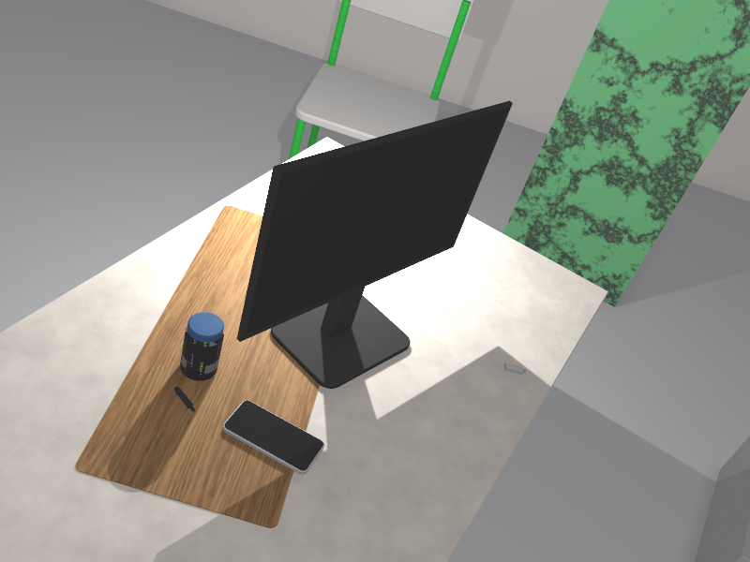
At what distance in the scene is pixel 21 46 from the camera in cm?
326.6

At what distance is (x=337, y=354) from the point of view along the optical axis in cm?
140.1

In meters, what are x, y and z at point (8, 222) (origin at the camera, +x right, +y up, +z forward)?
(-1.126, 0.180, 2.473)

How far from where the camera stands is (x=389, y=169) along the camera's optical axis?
1195 millimetres

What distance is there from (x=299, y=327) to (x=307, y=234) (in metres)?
0.32

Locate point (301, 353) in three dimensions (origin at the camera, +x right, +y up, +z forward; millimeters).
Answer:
(-126, -125, 1381)

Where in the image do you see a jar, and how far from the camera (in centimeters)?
(202, 346), 123.3 centimeters

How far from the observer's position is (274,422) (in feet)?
4.12

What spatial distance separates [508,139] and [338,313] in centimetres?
257.5

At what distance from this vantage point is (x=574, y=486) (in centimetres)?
226.0

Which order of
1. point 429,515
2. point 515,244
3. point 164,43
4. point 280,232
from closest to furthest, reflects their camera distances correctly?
point 280,232, point 429,515, point 515,244, point 164,43

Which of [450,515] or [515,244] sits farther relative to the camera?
[515,244]

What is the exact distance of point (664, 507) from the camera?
229.0 centimetres

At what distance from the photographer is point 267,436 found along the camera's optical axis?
1.23 metres

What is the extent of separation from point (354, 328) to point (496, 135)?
424 mm

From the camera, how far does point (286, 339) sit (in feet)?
4.58

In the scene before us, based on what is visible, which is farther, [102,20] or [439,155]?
[102,20]

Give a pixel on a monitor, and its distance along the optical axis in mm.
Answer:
[360, 238], 1263 mm

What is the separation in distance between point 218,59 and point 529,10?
1404 millimetres
